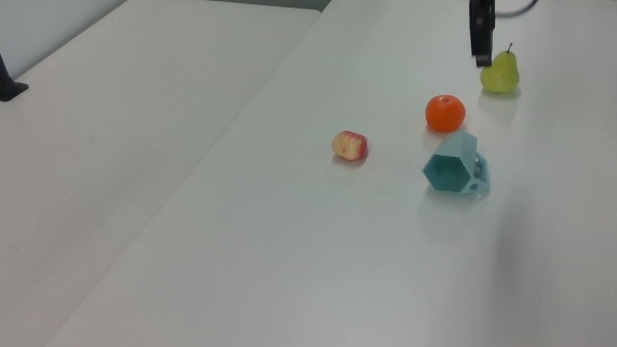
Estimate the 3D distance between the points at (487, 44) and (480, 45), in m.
0.015
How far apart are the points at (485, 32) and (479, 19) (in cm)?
2.1
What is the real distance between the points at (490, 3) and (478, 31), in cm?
4.9
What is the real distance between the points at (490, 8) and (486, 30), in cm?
4.7
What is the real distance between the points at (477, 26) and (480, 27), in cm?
0.5
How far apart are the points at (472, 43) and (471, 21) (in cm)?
3.5
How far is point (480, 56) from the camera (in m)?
0.946
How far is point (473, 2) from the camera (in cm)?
89.8
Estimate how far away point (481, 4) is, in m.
0.896
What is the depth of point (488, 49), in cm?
90.9
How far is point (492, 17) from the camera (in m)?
0.917
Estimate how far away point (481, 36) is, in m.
0.897
